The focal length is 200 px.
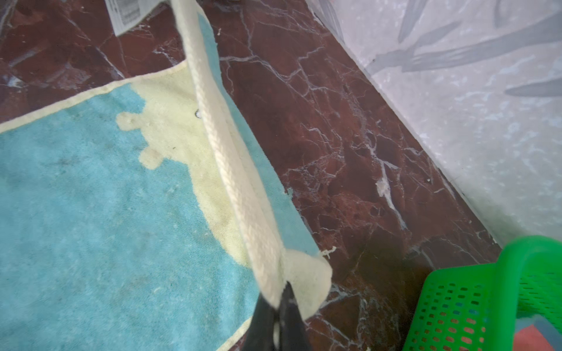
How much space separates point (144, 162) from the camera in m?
0.19

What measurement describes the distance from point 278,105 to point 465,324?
26.0cm

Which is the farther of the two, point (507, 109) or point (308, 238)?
point (507, 109)

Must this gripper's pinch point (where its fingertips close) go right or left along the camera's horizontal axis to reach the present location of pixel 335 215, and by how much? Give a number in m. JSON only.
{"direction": "right", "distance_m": 0.072}

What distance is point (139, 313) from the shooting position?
160mm

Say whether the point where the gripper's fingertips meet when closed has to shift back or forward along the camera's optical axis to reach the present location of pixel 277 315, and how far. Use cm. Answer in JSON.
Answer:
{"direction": "back", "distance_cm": 2.1}

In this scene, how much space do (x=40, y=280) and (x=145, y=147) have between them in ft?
0.40

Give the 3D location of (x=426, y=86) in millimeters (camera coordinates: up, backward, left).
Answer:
(121, -283, -218)

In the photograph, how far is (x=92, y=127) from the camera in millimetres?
186

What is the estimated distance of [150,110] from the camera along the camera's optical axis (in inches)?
8.04

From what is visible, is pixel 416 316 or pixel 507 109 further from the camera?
pixel 507 109

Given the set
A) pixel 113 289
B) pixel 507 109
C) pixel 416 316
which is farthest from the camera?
pixel 507 109

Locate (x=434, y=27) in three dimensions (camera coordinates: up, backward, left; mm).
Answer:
(174, -246, -200)

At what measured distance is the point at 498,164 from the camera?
0.27 metres

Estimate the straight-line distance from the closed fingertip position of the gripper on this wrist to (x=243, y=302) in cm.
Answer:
10.7

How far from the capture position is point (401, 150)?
0.28 metres

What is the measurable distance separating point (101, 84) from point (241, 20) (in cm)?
18.4

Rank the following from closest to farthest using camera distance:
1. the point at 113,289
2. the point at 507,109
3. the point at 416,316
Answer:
the point at 113,289, the point at 416,316, the point at 507,109

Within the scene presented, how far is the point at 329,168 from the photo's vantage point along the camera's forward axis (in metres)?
0.24

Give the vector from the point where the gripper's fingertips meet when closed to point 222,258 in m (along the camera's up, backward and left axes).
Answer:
(-0.021, -0.092, 0.047)

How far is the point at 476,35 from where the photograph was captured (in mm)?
224

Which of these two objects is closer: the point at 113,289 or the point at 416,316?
the point at 113,289

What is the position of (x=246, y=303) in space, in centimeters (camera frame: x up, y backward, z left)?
(-10.9, -18.2, 2.5)

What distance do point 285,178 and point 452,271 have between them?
0.20 m

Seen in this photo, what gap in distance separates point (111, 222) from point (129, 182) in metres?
0.03

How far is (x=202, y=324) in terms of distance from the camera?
16.8cm

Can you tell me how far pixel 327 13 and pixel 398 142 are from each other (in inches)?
8.97
